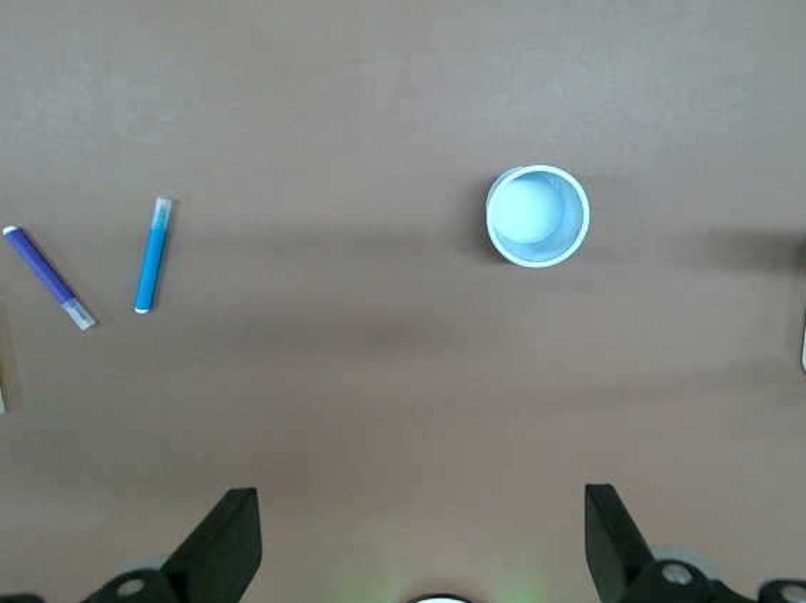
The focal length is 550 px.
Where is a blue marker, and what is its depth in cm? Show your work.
Location: (150, 255)
Edge pixels: (142, 312), (165, 197)
Span in pixels = sqrt((165 - 142)**2 + (312 - 197)**2) = 117 px
Actual span ~ 13.0 cm
Depth = focal length * actual span / span in pixels = 550 * 13.0 / 117 = 61.1 cm
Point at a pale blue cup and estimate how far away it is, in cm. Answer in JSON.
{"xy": [539, 217], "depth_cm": 57.3}
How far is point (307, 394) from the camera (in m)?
0.636
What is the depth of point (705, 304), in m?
0.597
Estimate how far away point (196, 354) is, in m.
0.629
